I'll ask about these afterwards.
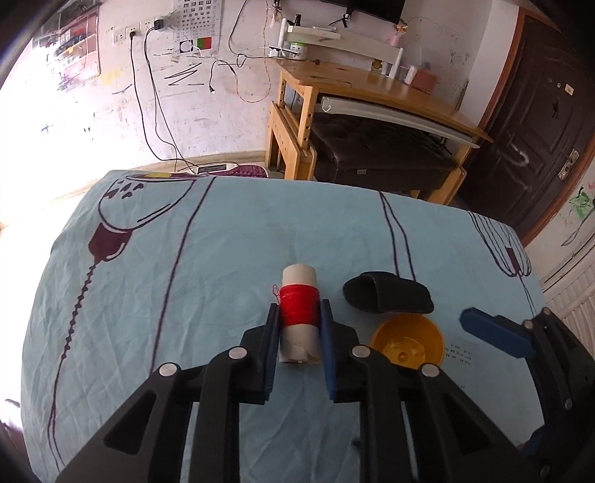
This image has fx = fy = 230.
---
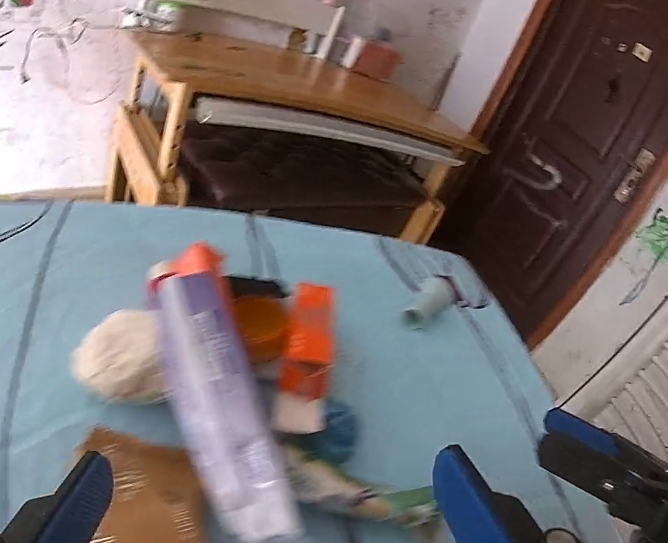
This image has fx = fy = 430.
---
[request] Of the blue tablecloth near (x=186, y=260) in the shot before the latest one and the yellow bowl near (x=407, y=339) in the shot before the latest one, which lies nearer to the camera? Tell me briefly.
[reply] Looks like the yellow bowl.
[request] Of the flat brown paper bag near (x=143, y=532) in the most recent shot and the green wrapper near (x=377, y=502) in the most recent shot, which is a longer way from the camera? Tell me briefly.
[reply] I'd go with the green wrapper.
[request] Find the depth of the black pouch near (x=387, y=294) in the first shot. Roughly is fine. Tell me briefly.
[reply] Somewhere near 5 inches.
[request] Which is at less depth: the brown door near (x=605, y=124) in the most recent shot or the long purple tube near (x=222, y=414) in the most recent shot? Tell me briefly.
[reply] The long purple tube is closer.
